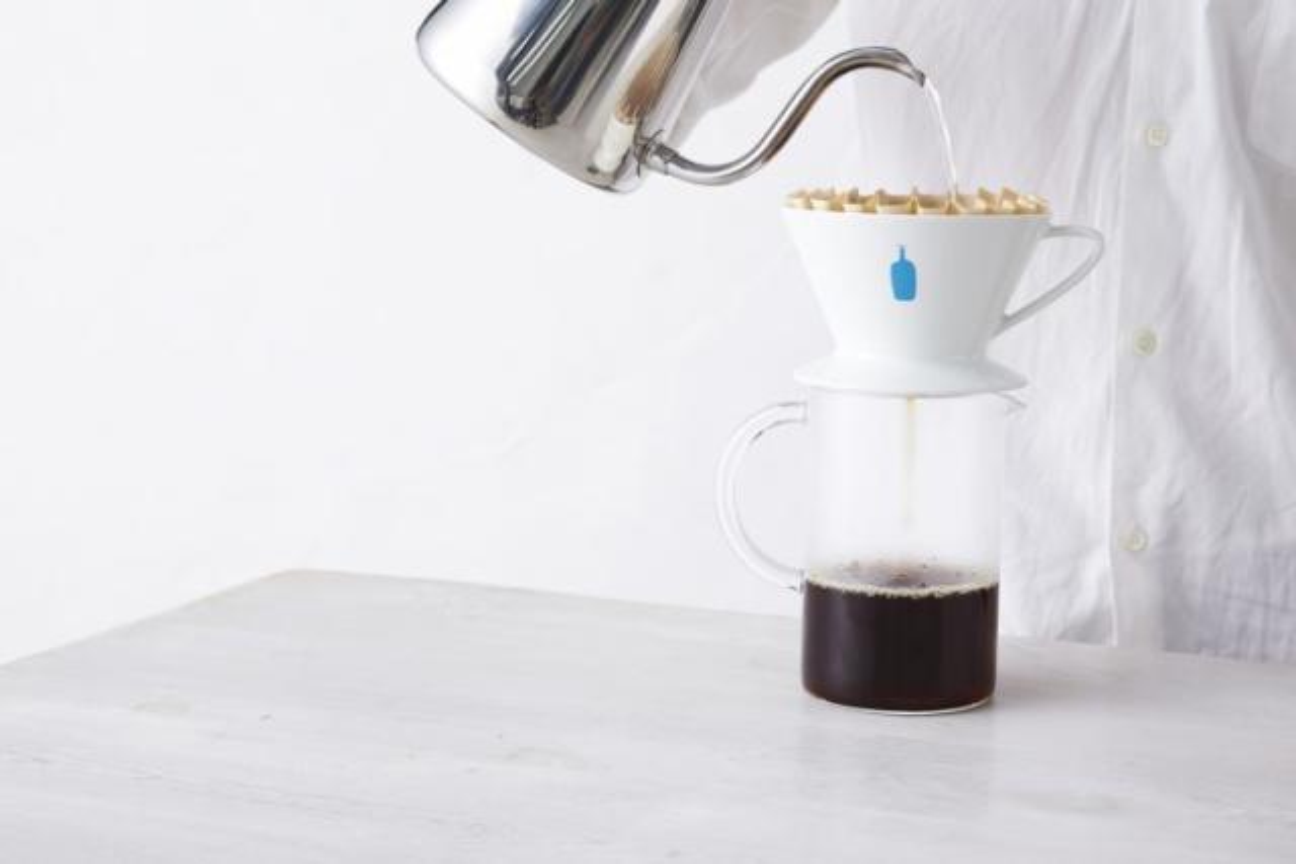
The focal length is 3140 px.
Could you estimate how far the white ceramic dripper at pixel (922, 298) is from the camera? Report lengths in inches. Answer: 52.3 inches
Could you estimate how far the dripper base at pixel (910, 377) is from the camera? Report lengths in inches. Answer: 52.8 inches
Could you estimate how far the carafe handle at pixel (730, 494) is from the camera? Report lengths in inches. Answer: 55.8 inches
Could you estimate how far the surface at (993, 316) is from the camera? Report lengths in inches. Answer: 53.2 inches
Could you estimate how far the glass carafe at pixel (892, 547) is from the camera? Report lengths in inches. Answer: 54.1 inches
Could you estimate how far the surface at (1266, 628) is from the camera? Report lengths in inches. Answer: 62.8 inches
